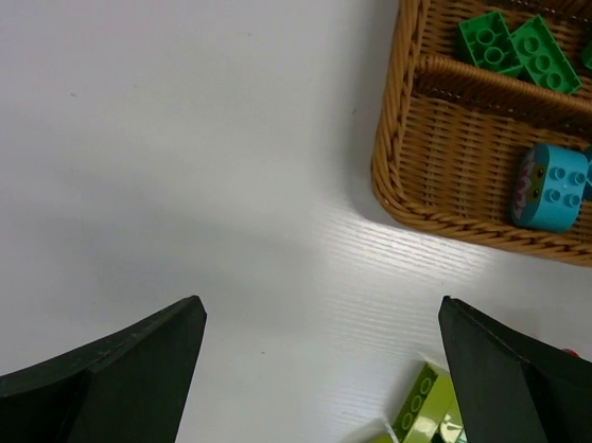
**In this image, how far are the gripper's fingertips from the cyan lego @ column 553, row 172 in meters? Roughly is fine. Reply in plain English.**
About 0.23 m from the cyan lego @ column 553, row 172.

